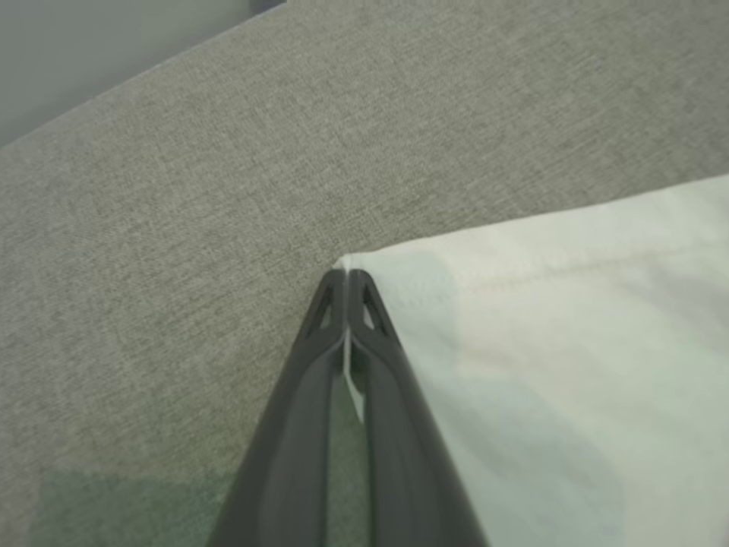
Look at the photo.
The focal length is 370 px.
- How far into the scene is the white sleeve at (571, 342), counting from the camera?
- Approx. 0.105 meters
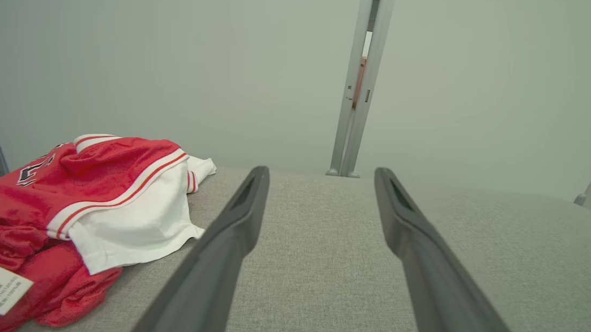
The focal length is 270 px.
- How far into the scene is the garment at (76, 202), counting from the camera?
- Approx. 0.251 meters
